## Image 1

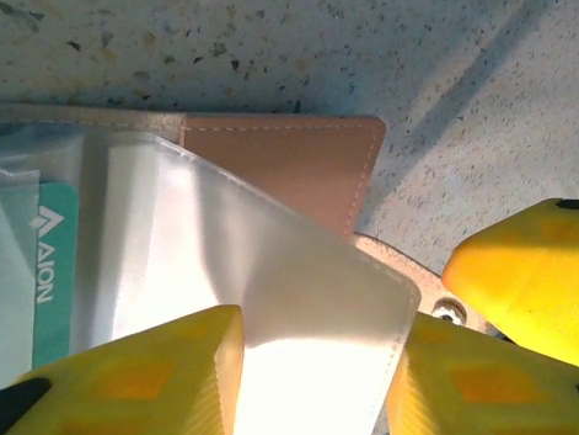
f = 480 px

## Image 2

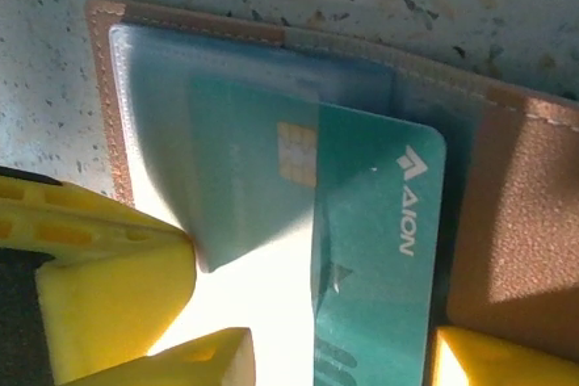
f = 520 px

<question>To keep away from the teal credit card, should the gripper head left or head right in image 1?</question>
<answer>right</answer>
